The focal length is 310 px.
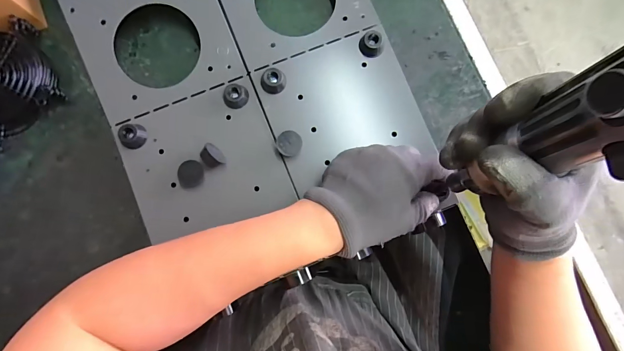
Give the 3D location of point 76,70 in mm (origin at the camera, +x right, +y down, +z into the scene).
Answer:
(-257, -113, 347)

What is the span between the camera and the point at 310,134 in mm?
321

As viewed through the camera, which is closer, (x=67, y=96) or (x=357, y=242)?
(x=357, y=242)

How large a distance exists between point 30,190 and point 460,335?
59.8 cm

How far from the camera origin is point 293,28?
36.0 centimetres

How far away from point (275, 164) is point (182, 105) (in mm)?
115

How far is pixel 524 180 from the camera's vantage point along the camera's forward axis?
16.1cm

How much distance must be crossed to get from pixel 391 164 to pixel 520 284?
0.457 feet

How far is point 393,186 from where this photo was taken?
0.246m

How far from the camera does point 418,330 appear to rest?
16.23 inches

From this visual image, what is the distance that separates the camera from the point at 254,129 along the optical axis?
12.70 inches

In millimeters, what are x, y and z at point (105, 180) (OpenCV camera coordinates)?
(-216, 6, 329)

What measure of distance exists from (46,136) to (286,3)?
0.979ft

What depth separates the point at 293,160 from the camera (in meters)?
0.317

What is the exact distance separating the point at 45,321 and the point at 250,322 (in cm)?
19.6

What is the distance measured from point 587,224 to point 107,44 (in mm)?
536

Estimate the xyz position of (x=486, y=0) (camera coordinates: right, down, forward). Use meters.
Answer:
(0.202, -0.202, 0.366)

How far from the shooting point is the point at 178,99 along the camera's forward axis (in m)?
0.328

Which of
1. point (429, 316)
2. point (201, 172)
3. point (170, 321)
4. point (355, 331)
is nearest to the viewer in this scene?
point (170, 321)

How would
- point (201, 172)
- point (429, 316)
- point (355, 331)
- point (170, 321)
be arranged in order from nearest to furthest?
point (170, 321) → point (201, 172) → point (355, 331) → point (429, 316)

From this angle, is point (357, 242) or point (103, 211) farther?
point (103, 211)

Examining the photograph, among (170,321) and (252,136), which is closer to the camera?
(170,321)

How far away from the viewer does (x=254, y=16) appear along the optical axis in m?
0.339
